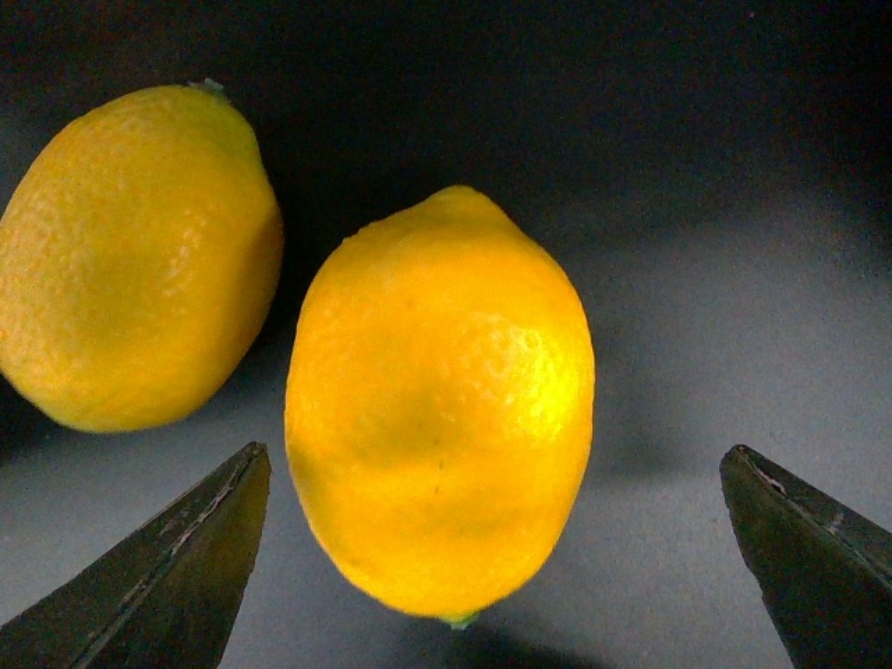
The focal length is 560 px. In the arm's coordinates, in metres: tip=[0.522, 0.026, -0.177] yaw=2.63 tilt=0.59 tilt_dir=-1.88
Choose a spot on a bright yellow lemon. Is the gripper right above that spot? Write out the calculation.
Bright yellow lemon: pixel (439, 404)
Spot straight below the gripper: (489, 465)
Error right in the picture ≈ -0.009 m
Error up in the picture ≈ 0.011 m
Picture right, in the arm's axes = (cos(yaw), sin(yaw)) = (cos(2.63), sin(2.63)) = (-0.872, 0.490)
Picture up, in the arm's axes = (-sin(yaw), cos(yaw)) = (-0.490, -0.872)
Move = error right × picture right + error up × picture up = -0.009 × (-0.872, 0.490) + 0.011 × (-0.490, -0.872) = (0.002, -0.014) m
Target = tip + move = (0.522, 0.026) + (0.002, -0.014) = (0.524, 0.012) m
Length of the move = √(0.002² + (-0.014)²) = 0.014 m
Lined up (within 0.02 m)? 0.014 < 0.02, so yes
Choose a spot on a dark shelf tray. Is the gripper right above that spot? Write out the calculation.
Dark shelf tray: pixel (726, 279)
Spot straight below the gripper: (489, 465)
Error right in the picture ≈ 0.058 m
Error up in the picture ≈ 0.042 m
Picture right, in the arm's axes = (cos(yaw), sin(yaw)) = (cos(2.63), sin(2.63)) = (-0.872, 0.490)
Picture up, in the arm's axes = (-sin(yaw), cos(yaw)) = (-0.490, -0.872)
Move = error right × picture right + error up × picture up = 0.058 × (-0.872, 0.490) + 0.042 × (-0.490, -0.872) = (-0.071, -0.008) m
Target = tip + move = (0.522, 0.026) + (-0.071, -0.008) = (0.451, 0.018) m
Length of the move = √((-0.071)² + (-0.008)²) = 0.071 m
Lined up (within 0.02 m)? 0.071 ≥ 0.02, so no
